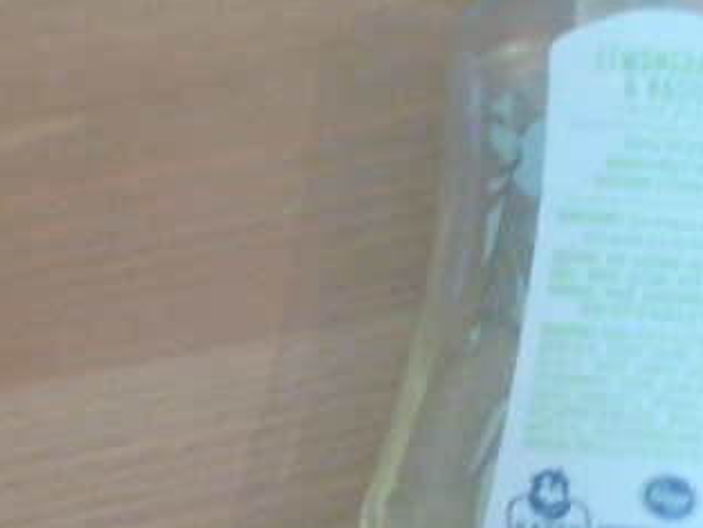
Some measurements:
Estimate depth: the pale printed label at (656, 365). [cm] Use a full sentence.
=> The pale printed label at (656, 365) sits 18.1cm from the camera.
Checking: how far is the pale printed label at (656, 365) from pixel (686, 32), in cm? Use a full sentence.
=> The pale printed label at (656, 365) and pixel (686, 32) sit about 4.8cm from each other.
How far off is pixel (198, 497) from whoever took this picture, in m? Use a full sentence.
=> Looking through the camera, pixel (198, 497) is about 0.219m away.
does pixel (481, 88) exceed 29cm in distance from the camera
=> No.
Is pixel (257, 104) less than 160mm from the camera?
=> No.
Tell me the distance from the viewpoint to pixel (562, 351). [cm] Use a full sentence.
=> Pixel (562, 351) is at a depth of 18.3cm.
